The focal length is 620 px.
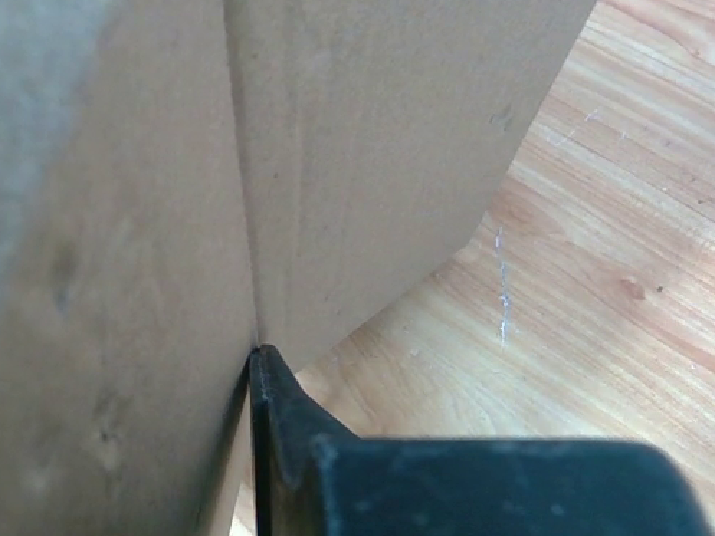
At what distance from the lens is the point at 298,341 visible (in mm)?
151

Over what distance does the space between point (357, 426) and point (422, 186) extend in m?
0.11

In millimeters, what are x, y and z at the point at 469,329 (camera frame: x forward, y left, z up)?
(232, -39, -22)

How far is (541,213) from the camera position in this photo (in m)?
0.24

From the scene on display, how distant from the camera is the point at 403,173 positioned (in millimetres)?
141

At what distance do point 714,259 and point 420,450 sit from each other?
0.760 ft

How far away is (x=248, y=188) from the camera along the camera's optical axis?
0.09m

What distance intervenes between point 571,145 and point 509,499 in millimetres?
234

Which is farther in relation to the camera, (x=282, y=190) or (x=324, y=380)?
(x=324, y=380)

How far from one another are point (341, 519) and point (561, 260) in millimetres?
218

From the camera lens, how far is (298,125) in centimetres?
9.5

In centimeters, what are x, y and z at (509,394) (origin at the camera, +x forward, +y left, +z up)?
(22.6, -5.2, -4.4)

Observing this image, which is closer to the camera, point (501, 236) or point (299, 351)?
point (299, 351)

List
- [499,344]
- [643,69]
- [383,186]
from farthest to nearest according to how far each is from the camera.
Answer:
[643,69]
[499,344]
[383,186]

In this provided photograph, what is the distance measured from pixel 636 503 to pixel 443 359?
0.20m

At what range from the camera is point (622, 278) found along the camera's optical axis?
0.23 m

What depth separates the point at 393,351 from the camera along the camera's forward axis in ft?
0.76

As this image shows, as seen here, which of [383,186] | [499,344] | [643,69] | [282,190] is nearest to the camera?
[282,190]

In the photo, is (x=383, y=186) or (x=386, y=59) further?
(x=383, y=186)

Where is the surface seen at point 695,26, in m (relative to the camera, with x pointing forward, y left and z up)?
(0.258, -0.126, 0.092)

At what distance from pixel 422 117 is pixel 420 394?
125 millimetres

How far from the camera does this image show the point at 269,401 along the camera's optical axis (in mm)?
100

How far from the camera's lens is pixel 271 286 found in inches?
4.68
